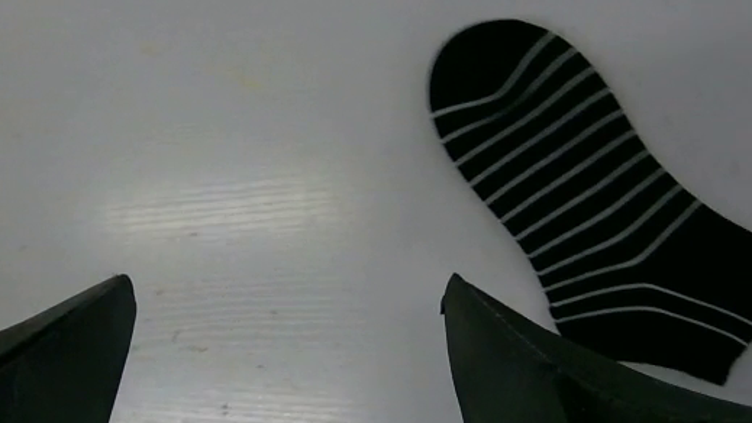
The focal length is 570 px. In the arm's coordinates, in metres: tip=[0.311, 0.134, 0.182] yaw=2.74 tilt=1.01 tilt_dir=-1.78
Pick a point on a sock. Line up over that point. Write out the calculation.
Sock: at (645, 273)
Where the gripper would land: (391, 287)
Offset right in the image ≈ 0.121 m
Offset up in the image ≈ 0.008 m
Image right, in the arm's axes = (cos(yaw), sin(yaw)) = (cos(2.74), sin(2.74)) = (-0.920, 0.391)
Image up, in the arm's axes = (-sin(yaw), cos(yaw)) = (-0.391, -0.920)
Move = offset right × image right + offset up × image up = 0.121 × (-0.920, 0.391) + 0.008 × (-0.391, -0.920) = (-0.114, 0.040) m
New position = tip + move = (0.311, 0.134) + (-0.114, 0.040) = (0.197, 0.174) m
Length of the move = √((-0.114)² + 0.040²) = 0.121 m
Lined up before moving (within 0.02 m)? 0.121 ≥ 0.02, so no
